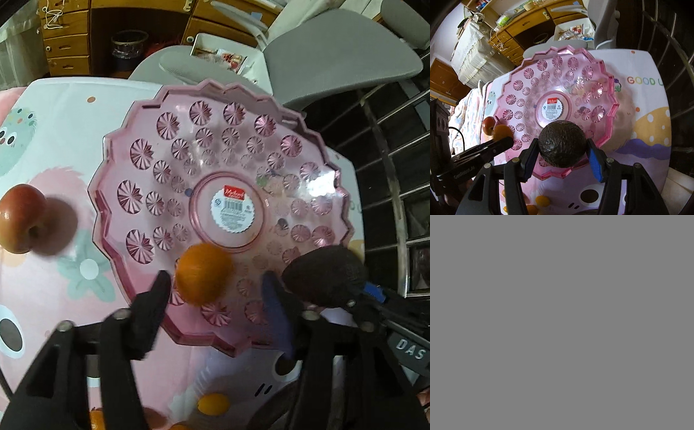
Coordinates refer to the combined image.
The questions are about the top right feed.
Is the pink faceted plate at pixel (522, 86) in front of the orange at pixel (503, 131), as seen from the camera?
Nope
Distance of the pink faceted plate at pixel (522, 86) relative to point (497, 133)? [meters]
A string stretched from point (497, 133) to the pink faceted plate at pixel (522, 86) would measure 0.158 m.
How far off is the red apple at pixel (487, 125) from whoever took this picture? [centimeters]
The z-distance from the camera to the red apple at pixel (487, 125) is 25.8 cm.
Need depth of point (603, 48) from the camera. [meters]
The camera is separated from point (603, 48) by 0.316 m.
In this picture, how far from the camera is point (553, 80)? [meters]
Point (553, 80) is at a depth of 0.248 m.
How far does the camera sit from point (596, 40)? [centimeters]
The range from the camera to point (596, 40) is 28.8 cm.
